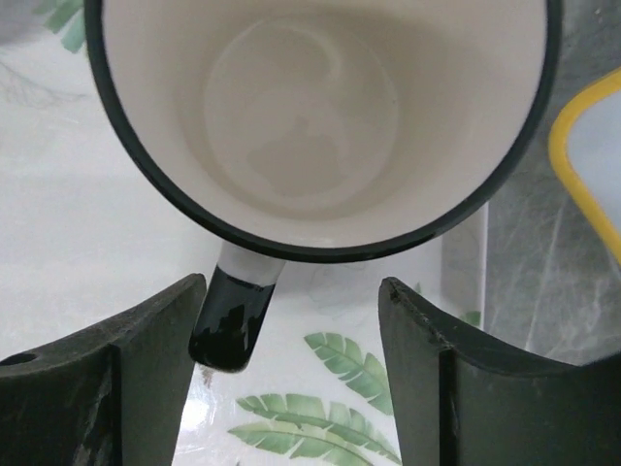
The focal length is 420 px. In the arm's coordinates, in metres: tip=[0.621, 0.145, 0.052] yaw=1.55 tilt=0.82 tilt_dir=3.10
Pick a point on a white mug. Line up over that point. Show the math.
White mug: pixel (316, 116)
Spot straight below the gripper: (293, 272)
Offset right in the picture ≈ 0.008 m
Offset up in the picture ≈ 0.058 m
Picture right, in the arm's axes = (cos(yaw), sin(yaw)) = (cos(1.55), sin(1.55)) = (0.021, 1.000)
Picture up, in the arm's axes = (-sin(yaw), cos(yaw)) = (-1.000, 0.021)
Move = offset right · picture right + offset up · picture up = 0.008 · (0.021, 1.000) + 0.058 · (-1.000, 0.021) = (-0.058, 0.009) m
Target = tip + move = (0.621, 0.145) + (-0.058, 0.009) = (0.563, 0.154) m
Distance to move = √((-0.058)² + 0.009²) = 0.059 m
Lined up before moving (within 0.02 m)? 0.059 ≥ 0.02, so no
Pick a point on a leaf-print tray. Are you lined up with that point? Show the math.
Leaf-print tray: pixel (6, 224)
Spot straight below the gripper: (293, 272)
Offset right in the picture ≈ -0.115 m
Offset up in the picture ≈ 0.020 m
Picture right, in the arm's axes = (cos(yaw), sin(yaw)) = (cos(1.55), sin(1.55)) = (0.021, 1.000)
Picture up, in the arm's axes = (-sin(yaw), cos(yaw)) = (-1.000, 0.021)
Move = offset right · picture right + offset up · picture up = -0.115 · (0.021, 1.000) + 0.020 · (-1.000, 0.021) = (-0.022, -0.115) m
Target = tip + move = (0.621, 0.145) + (-0.022, -0.115) = (0.599, 0.030) m
Distance to move = √((-0.022)² + (-0.115)²) = 0.117 m
Lined up (within 0.02 m)? 0.117 ≥ 0.02, so no
